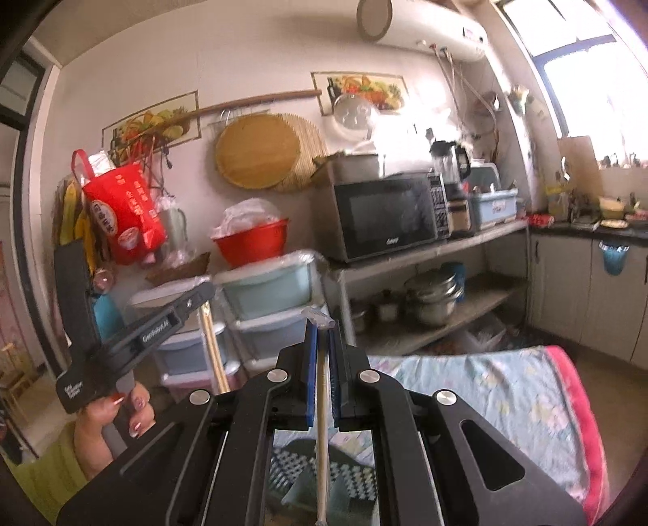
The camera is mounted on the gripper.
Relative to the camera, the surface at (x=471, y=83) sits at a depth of 116.8 centimetres.
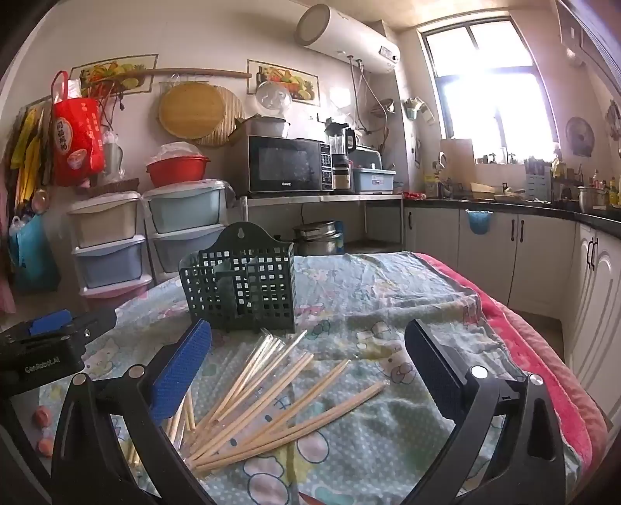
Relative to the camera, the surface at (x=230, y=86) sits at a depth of 109.7 centimetres.
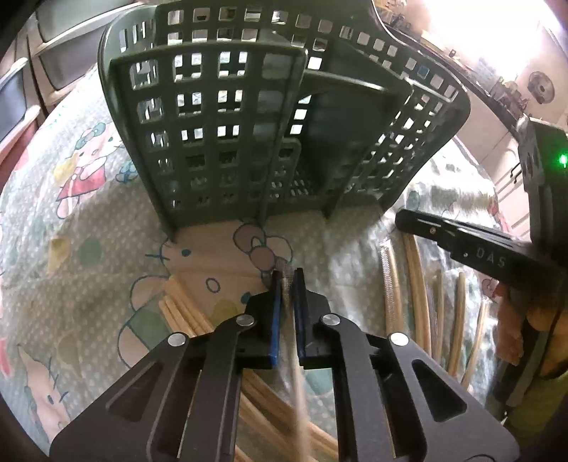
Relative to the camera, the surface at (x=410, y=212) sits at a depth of 15.3 centimetres.
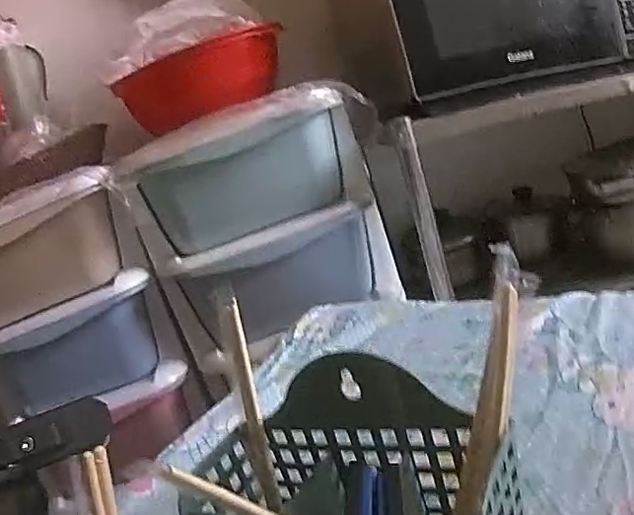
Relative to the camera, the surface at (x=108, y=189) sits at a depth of 83.9 centimetres.
